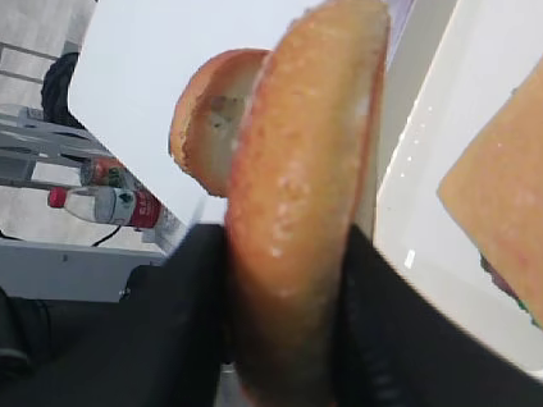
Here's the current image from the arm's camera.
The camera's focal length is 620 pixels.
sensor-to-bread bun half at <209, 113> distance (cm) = 35.1
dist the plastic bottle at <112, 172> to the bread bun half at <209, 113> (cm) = 87.8
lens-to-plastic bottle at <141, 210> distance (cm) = 109.0
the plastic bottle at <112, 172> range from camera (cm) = 118.1
